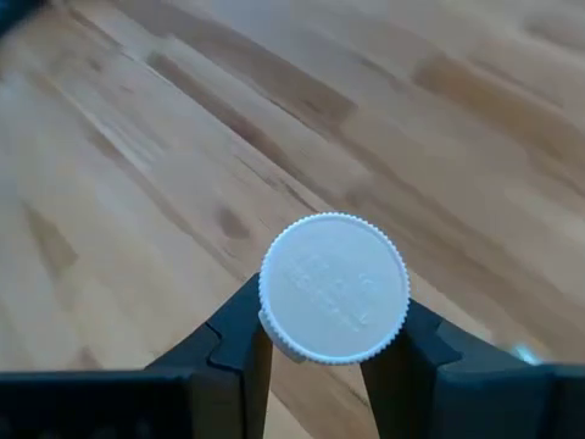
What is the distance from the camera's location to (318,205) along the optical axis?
32.4cm

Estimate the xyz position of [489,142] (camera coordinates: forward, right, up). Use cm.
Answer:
(31.3, 15.3, 6.0)

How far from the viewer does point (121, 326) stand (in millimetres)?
320

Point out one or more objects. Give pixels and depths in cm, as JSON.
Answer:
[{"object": "orange white-capped medicine bottle", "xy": [334, 289], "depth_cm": 6.7}]

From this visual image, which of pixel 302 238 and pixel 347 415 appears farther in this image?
pixel 347 415

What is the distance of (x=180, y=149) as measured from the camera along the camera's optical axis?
1.229 feet

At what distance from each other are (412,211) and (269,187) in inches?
4.64

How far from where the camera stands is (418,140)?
1.071 feet

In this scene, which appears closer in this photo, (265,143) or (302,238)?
(302,238)

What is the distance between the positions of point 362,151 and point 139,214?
0.207 metres

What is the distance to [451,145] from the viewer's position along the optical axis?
31.9 cm

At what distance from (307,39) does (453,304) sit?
0.280 m

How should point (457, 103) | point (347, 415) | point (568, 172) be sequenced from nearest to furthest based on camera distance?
point (347, 415), point (568, 172), point (457, 103)

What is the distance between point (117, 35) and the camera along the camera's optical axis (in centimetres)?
45.6

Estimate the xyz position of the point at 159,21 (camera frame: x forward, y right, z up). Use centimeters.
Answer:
(45.0, -15.5, 22.9)

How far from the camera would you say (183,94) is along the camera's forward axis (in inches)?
15.73

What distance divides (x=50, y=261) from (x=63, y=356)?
91 mm

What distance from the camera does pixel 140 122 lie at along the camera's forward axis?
39.8cm
